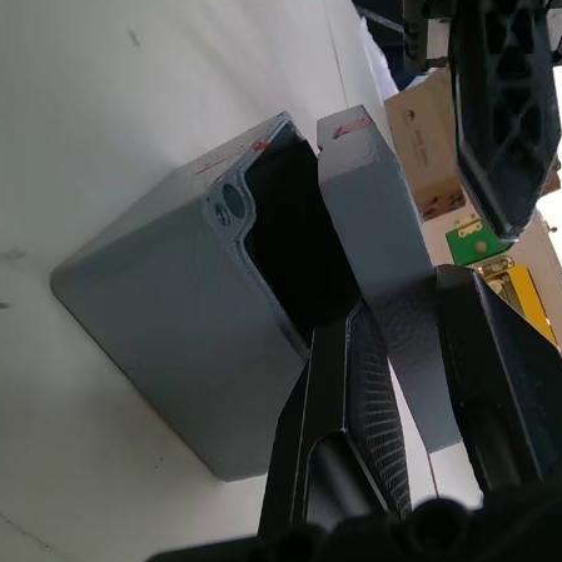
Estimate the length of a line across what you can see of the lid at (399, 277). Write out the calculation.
Real size ≈ 1.4 cm
Edges: (362, 291), (431, 265)
Size in the image = √((431 - 362)² + (291 - 265)²) = 74 px
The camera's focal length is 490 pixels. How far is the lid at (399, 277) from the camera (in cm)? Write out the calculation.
Distance from the camera = focal length × real size / size in the image = 490 × 1.4 / 74 = 9.3 cm
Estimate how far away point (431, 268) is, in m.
0.092
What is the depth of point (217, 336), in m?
0.102
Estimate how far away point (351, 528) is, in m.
0.051
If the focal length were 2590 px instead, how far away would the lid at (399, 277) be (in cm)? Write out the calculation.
Distance from the camera = focal length × real size / size in the image = 2590 × 1.4 / 74 = 49.0 cm
